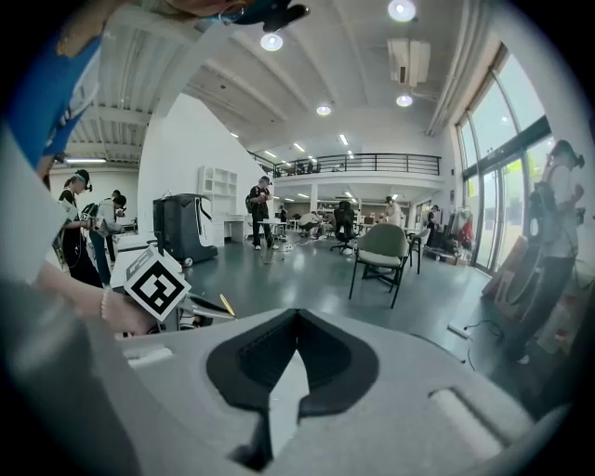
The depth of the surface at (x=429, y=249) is 338 cm.
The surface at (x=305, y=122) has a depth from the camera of 548 cm.
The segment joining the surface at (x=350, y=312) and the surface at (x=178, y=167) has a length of 369 cm.
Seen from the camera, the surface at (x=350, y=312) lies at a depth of 113 cm.
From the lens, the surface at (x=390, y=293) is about 143 cm away.
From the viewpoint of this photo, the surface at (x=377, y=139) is 449 cm away.
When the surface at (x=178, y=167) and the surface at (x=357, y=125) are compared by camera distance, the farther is the surface at (x=357, y=125).
